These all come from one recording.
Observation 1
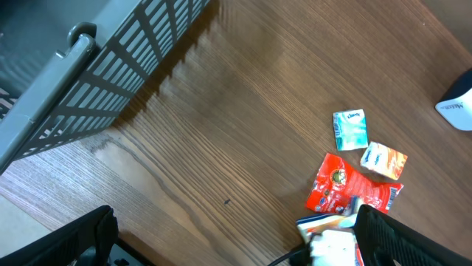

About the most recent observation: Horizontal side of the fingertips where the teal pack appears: right
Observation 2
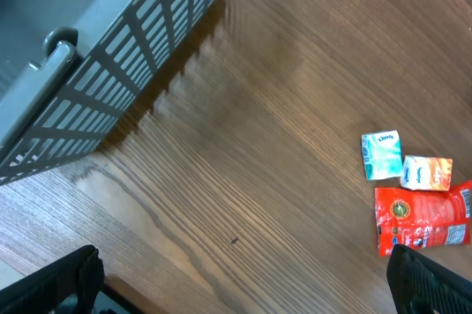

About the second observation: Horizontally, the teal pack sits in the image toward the right.
